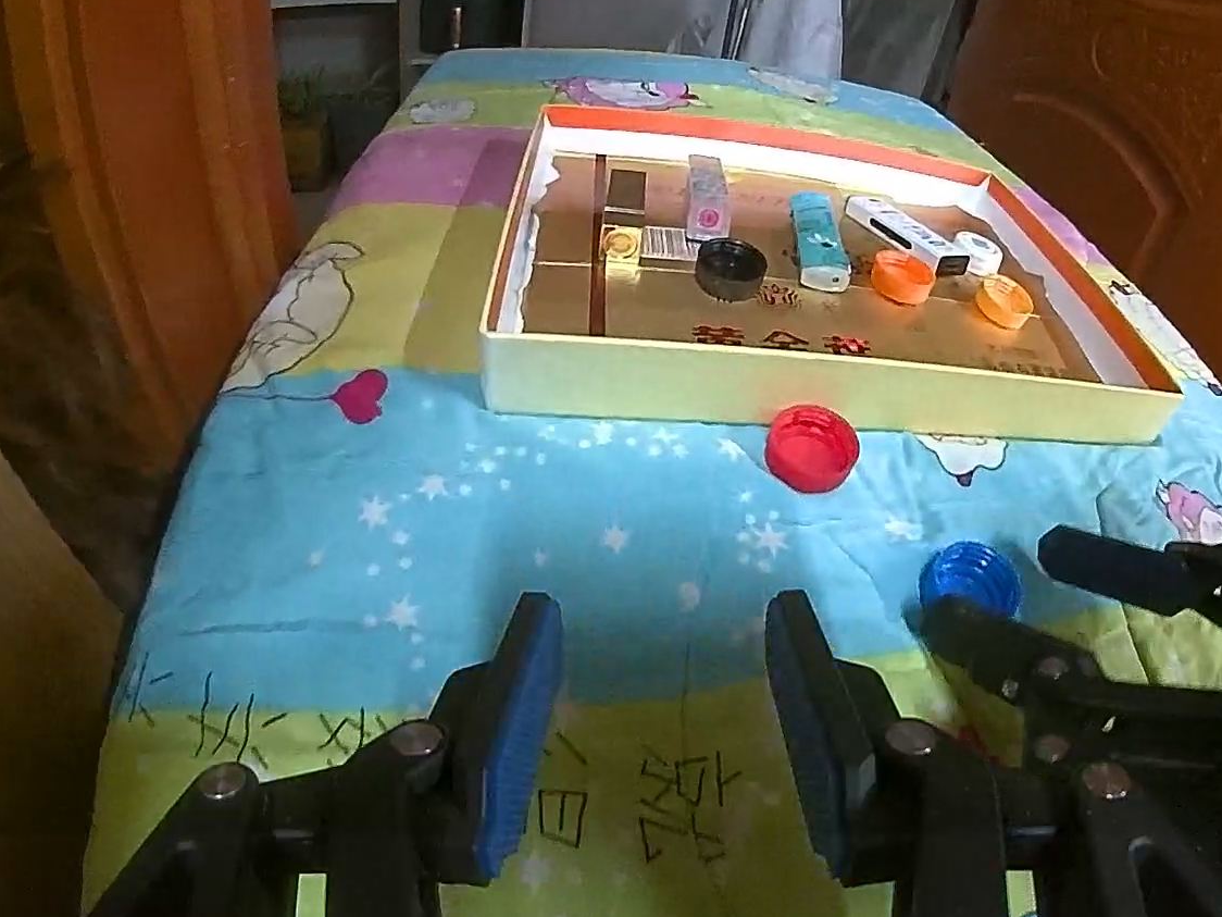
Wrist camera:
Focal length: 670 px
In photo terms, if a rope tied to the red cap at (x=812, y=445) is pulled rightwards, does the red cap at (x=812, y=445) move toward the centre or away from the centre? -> Away from the centre.
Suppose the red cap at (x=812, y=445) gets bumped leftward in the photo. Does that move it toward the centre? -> Yes.
